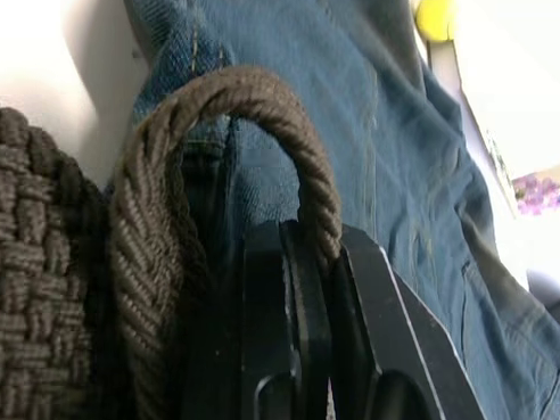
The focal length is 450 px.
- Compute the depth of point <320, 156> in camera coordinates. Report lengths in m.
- 0.077 m
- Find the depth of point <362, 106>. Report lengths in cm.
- 23.7 cm
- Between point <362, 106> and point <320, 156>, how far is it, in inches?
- 6.7 in
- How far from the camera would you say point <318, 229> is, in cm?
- 7.5 cm
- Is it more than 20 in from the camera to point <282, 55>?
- no
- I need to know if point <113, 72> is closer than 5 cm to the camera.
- no
